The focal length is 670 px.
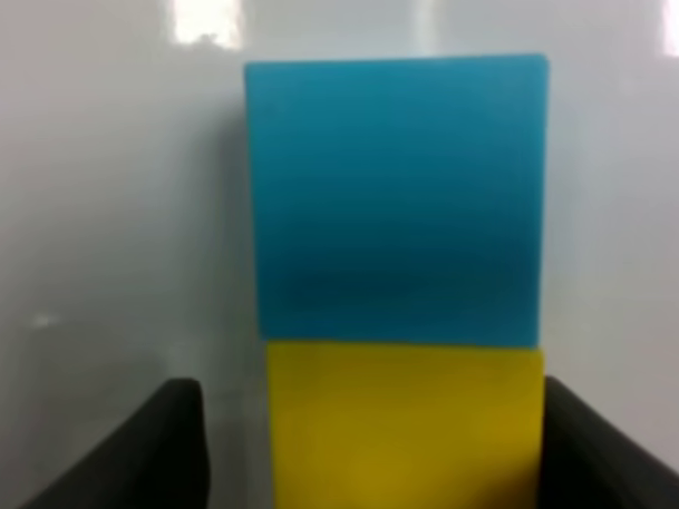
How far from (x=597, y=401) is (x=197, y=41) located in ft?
0.361

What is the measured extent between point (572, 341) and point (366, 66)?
7.9 cm

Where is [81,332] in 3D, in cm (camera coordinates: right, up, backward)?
(-5.5, -1.7, -14.3)

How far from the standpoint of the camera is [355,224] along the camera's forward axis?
9.7cm

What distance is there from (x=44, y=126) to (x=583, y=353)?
0.120 metres

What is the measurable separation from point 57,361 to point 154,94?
0.061 meters

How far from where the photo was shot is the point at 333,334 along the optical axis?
0.326 feet

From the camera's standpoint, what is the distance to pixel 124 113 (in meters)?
0.135

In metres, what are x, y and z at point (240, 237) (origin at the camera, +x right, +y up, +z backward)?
(-0.020, 0.003, -0.138)

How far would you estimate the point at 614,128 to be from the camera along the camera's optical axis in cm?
13.1

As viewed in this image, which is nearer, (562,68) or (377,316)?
(377,316)

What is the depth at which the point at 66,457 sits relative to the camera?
0.149 m

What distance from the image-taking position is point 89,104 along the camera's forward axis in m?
0.135

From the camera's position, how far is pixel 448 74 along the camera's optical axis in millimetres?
91

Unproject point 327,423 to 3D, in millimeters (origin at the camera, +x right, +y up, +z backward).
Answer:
(-2, -25, -101)

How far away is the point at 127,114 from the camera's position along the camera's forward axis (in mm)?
135

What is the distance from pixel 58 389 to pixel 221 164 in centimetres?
6.1

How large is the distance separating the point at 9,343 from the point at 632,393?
133 mm

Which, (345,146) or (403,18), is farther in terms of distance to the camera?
(403,18)

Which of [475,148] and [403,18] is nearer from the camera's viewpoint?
[475,148]

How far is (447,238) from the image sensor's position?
0.096 m
